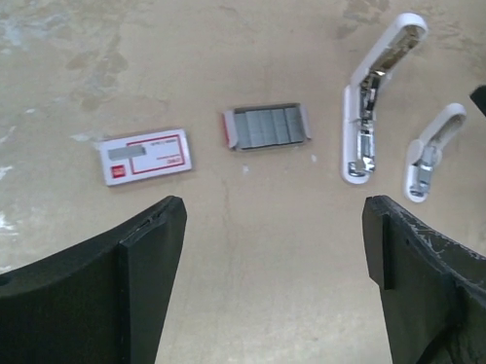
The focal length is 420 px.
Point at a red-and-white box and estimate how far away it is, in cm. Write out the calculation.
Pixel: (145, 157)
Edges: (102, 164), (189, 149)
Apparent size = √((189 − 102)² + (164 − 149)²) = 88 px
Actual size ≈ 6.9 cm
Depth = focal length × actual size / apparent size = 420 × 6.9 / 88 = 32.9 cm
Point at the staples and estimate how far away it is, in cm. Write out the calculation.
Pixel: (269, 128)
Edges: (226, 130), (304, 121)
Apparent size = √((304 − 226)² + (130 − 121)²) = 79 px
Actual size ≈ 7.8 cm
Depth = focal length × actual size / apparent size = 420 × 7.8 / 79 = 41.5 cm
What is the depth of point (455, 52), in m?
0.53
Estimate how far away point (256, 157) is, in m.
0.40
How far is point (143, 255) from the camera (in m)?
0.11
